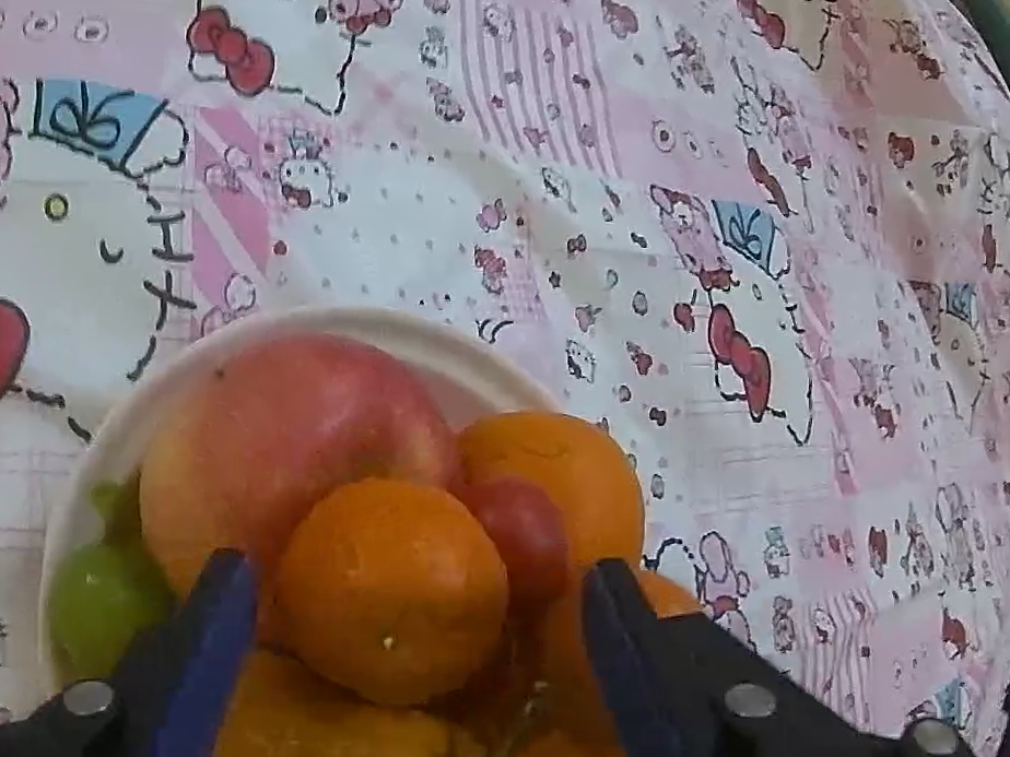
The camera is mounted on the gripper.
Ranking the mandarin at (390, 586) and the green fruit at (105, 595) by depth, the farther comes out as the green fruit.
The mandarin at (390, 586) is approximately 4 cm in width.
